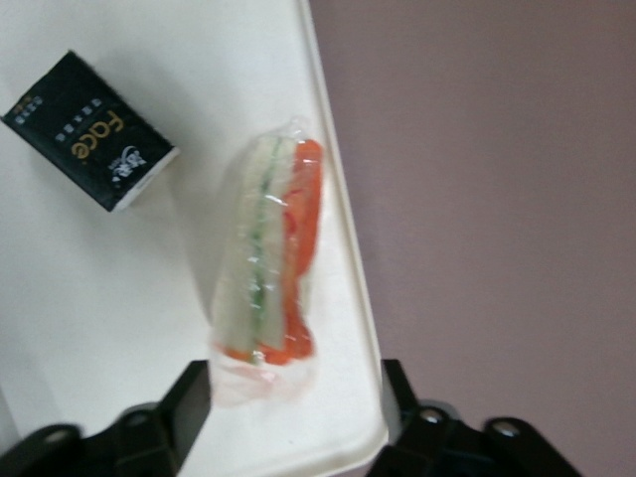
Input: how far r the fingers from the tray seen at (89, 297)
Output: 17.3 centimetres
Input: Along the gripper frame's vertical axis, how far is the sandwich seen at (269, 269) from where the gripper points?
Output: up: 3.1 centimetres
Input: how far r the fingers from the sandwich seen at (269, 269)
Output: 6.1 centimetres
